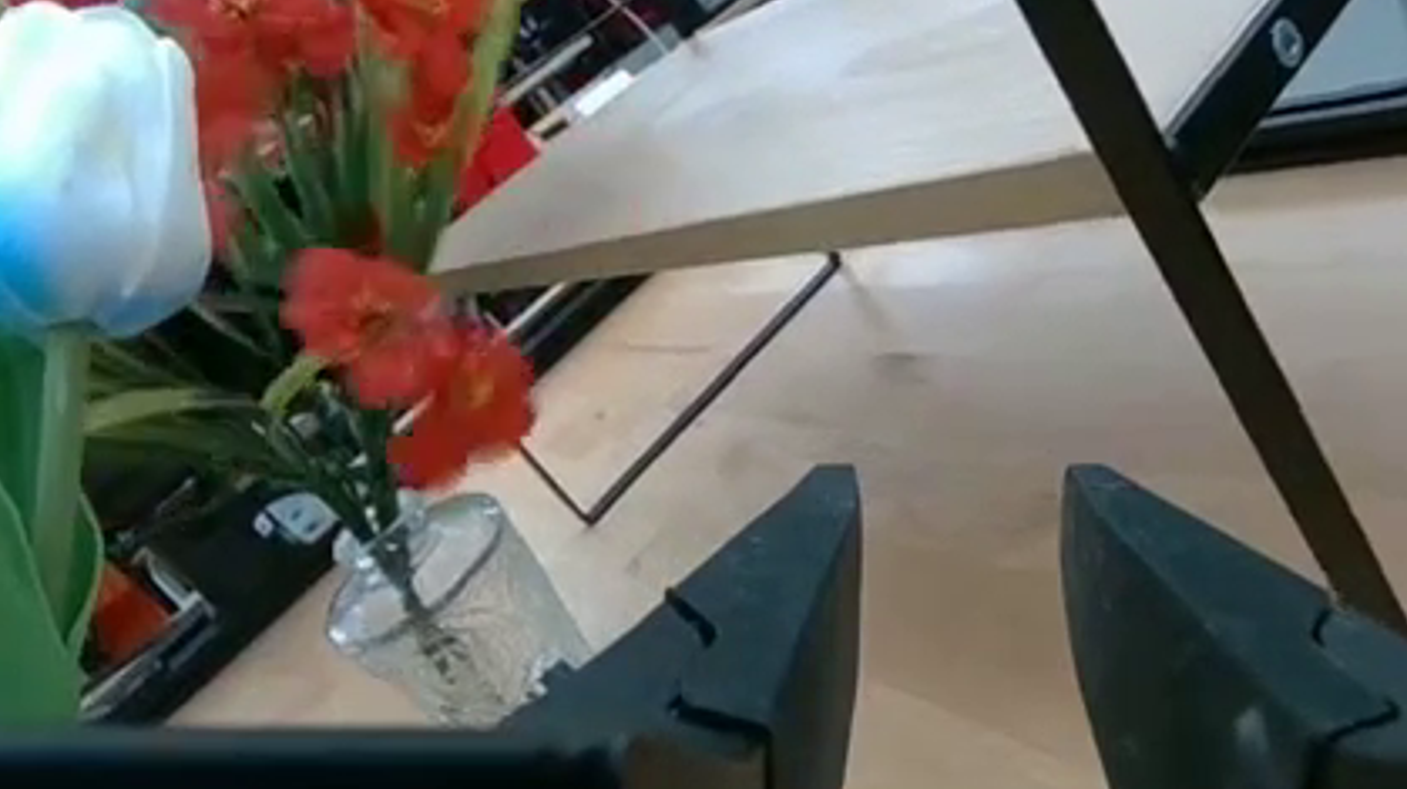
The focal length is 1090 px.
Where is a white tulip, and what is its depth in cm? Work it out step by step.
Location: (62, 216)
Edges: (65, 11), (65, 323)
Apparent size = 323 - 11 = 312 px
Physical size ~ 4.4 cm
Depth = focal length * physical size / apparent size = 1090 * 4.4 / 312 = 15.4 cm
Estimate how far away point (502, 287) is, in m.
0.359
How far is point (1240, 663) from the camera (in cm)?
6.7
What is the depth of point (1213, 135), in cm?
15.5
